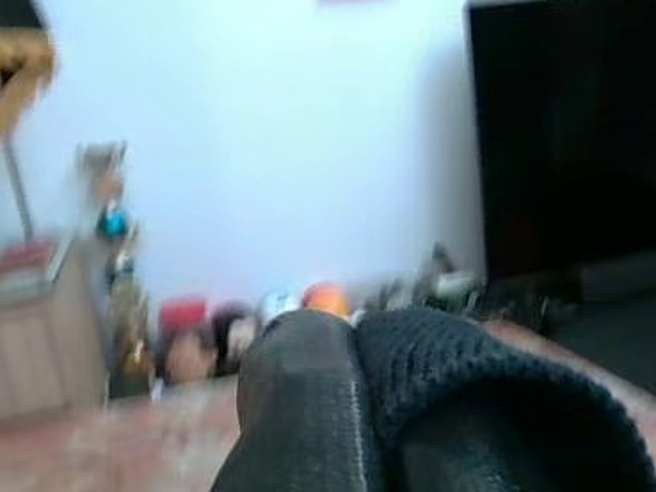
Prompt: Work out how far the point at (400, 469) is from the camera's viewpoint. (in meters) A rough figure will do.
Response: 0.06 m

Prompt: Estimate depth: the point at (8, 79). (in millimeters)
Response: 1268 mm

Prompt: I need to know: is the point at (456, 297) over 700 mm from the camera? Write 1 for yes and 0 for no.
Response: 1

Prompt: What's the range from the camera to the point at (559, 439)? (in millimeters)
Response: 65 mm

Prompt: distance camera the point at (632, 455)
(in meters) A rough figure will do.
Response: 0.06 m

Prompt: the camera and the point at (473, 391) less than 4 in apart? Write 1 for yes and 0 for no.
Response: 1

